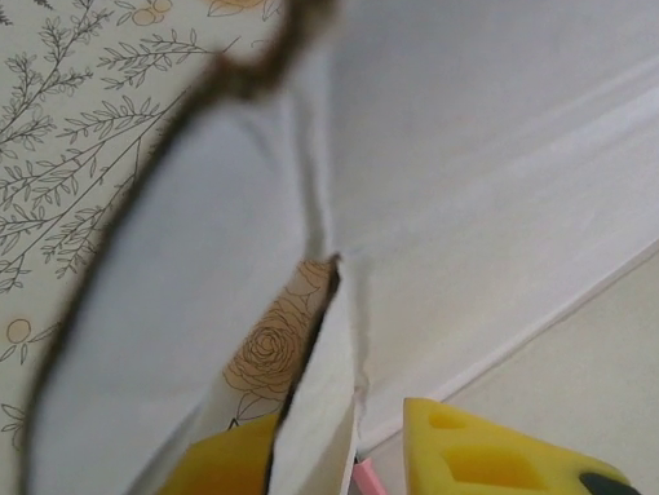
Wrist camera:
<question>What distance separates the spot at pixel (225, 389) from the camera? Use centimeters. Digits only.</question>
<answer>18.3</answer>
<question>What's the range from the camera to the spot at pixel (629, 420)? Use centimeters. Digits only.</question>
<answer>18.7</answer>
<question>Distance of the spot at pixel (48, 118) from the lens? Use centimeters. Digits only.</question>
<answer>20.9</answer>
